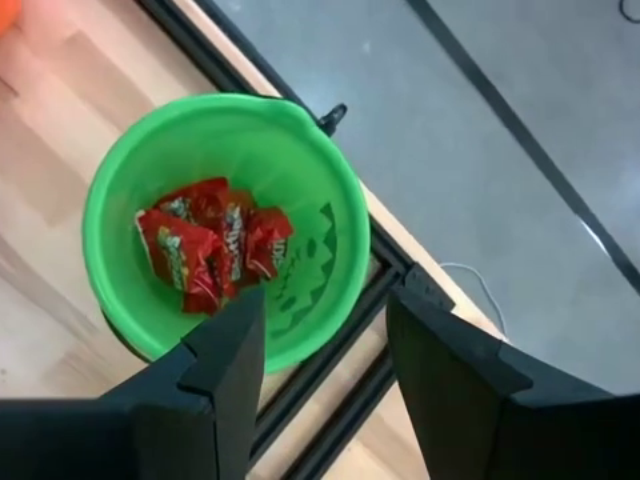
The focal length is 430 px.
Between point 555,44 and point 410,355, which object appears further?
point 555,44

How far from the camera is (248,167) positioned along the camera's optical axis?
0.336 m

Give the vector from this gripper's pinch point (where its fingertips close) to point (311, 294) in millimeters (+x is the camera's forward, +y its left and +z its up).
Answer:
(196, 11, -20)

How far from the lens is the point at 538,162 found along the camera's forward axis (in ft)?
5.324

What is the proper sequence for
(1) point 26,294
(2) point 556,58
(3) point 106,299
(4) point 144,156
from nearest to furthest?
(3) point 106,299
(4) point 144,156
(1) point 26,294
(2) point 556,58

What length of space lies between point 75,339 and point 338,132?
3.690 feet

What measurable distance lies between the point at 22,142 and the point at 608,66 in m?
2.127

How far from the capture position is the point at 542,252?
5.211 feet

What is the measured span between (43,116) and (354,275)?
0.920ft

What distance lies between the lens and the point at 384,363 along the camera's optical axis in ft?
1.330

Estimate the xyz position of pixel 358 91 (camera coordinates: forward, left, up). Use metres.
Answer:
(1.388, -0.119, 0.474)

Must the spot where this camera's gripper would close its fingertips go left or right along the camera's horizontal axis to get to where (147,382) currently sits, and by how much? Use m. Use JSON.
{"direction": "left", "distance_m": 0.030}

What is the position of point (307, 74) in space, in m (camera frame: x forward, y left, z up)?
(1.332, 0.041, 0.511)

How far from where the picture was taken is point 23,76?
33.4cm

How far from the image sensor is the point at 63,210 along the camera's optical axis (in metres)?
0.336

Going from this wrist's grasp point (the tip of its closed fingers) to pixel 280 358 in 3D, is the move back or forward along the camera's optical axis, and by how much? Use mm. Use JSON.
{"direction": "forward", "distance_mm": 144}

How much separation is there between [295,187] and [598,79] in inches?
76.01

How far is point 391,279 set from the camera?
0.415 meters

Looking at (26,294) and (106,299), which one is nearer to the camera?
(106,299)

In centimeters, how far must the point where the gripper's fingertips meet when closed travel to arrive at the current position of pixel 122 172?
18.2

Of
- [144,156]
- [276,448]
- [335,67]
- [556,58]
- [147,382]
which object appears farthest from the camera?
[556,58]

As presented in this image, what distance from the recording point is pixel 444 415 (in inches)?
3.04

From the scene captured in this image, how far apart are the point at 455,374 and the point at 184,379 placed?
0.043m

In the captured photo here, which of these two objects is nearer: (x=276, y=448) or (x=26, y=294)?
(x=26, y=294)

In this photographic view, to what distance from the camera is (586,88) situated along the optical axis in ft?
5.726

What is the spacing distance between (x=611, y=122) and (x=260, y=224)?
1.938m

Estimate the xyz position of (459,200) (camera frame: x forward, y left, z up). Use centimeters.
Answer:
(148.2, -46.4, 13.2)
